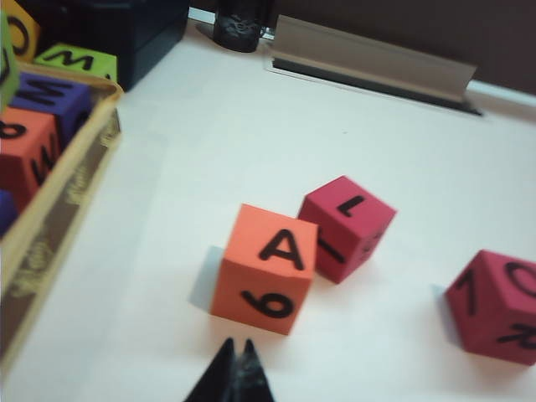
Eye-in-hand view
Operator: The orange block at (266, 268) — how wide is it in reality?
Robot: About 5.0 cm
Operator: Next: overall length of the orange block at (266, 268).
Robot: About 7.0 cm
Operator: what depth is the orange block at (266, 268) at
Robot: About 20.7 cm
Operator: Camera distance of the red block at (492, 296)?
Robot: About 24.5 cm
